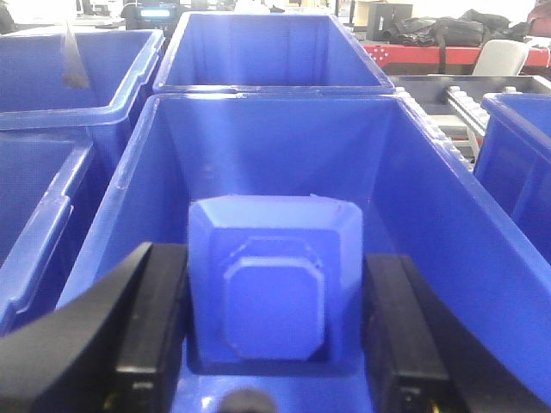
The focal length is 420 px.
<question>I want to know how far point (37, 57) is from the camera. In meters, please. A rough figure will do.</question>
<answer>0.75 meters</answer>
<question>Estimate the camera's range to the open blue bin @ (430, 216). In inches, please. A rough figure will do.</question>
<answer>19 inches</answer>
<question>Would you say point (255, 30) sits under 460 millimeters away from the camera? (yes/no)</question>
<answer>No</answer>
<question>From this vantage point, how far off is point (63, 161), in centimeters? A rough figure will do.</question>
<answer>47 centimeters</answer>
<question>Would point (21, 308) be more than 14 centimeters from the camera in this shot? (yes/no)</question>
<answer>Yes</answer>
